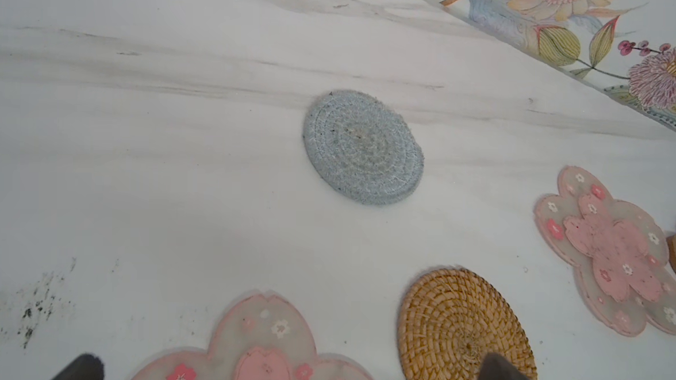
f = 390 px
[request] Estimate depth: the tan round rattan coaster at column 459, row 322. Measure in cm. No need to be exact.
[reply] 28 cm.
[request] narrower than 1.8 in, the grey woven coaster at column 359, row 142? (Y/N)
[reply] N.
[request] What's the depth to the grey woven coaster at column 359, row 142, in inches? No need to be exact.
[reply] 13 in.
